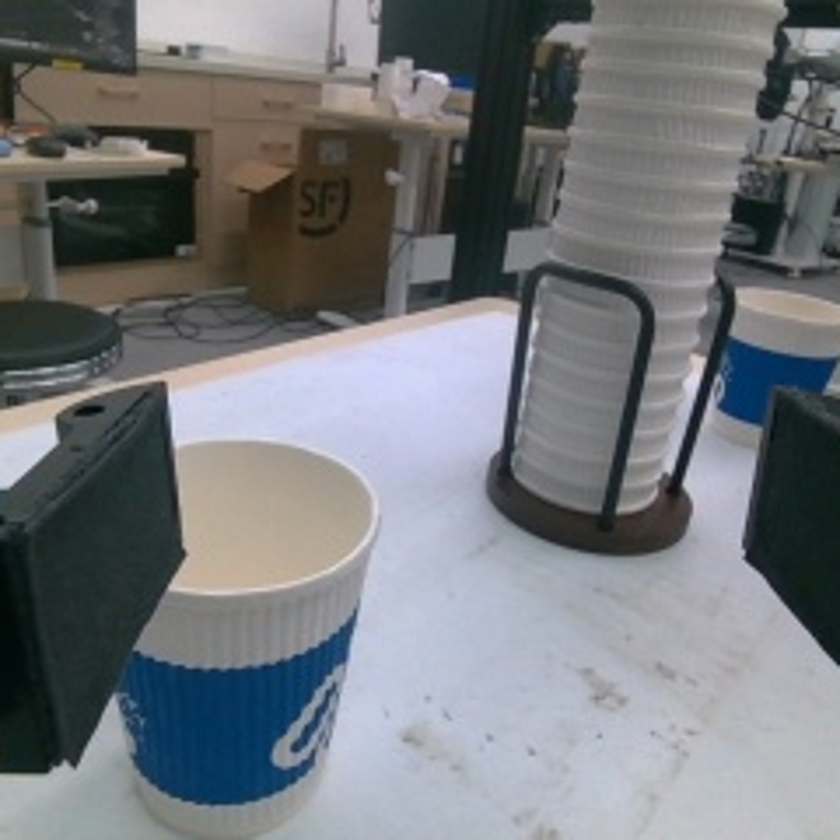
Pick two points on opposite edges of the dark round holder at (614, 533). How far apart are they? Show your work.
Physical span: about 12.4 cm
Opposite edges: (582, 546), (630, 285)
Apparent span = sqrt((630 - 582)^2 + (546 - 285)^2) = 265 px
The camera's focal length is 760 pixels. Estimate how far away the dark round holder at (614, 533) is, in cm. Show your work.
Distance = focal length * physical span / apparent span = 760 * 12.4 / 265 = 35.6 cm
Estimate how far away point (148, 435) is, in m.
0.094
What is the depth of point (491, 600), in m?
0.324
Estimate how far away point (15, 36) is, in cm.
162.4
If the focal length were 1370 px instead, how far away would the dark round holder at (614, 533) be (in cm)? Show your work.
Distance = focal length * physical span / apparent span = 1370 * 12.4 / 265 = 64.1 cm
